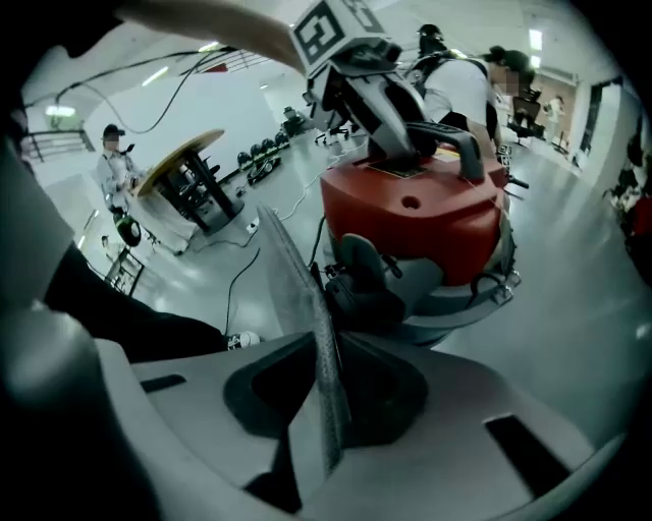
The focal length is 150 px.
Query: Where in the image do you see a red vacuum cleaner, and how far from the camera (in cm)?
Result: (418, 220), 8.8 cm
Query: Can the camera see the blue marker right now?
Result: No.
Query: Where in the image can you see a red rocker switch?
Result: Red rocker switch not visible.
